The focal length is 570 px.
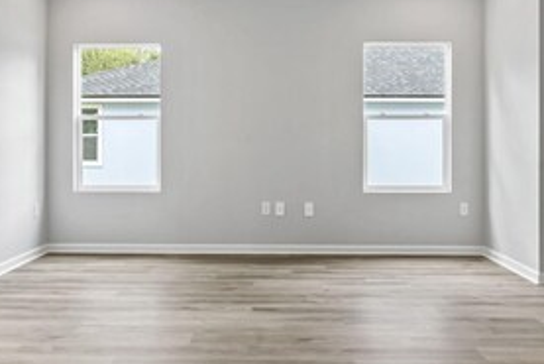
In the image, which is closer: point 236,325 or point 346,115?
point 236,325

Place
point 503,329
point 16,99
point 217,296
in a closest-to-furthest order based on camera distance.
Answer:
point 503,329 → point 217,296 → point 16,99

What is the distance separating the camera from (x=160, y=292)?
14.9 feet

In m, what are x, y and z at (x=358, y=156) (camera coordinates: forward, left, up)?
(6.01, -0.92, 0.28)

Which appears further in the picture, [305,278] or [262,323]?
[305,278]

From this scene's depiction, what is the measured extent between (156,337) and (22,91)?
320 cm

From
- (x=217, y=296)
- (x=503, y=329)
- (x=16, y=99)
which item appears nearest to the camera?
(x=503, y=329)

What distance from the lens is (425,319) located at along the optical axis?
3839 mm

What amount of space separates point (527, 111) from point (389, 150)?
148 centimetres

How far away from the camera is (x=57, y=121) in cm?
605

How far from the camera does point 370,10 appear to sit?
5.92 m

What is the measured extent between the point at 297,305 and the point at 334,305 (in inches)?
10.6

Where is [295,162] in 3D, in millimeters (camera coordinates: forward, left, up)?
(6032, -251, 221)

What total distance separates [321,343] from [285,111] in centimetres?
311

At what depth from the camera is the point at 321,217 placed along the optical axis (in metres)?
6.07

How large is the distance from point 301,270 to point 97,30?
10.9 feet

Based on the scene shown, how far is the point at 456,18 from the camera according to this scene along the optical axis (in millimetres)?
5914

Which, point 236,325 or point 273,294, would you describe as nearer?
point 236,325

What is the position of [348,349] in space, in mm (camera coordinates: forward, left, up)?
(3296, -435, -941)

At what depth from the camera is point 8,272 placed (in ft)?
17.0

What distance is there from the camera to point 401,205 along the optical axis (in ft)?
19.8

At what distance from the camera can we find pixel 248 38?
595 centimetres

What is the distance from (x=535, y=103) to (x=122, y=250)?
4295mm
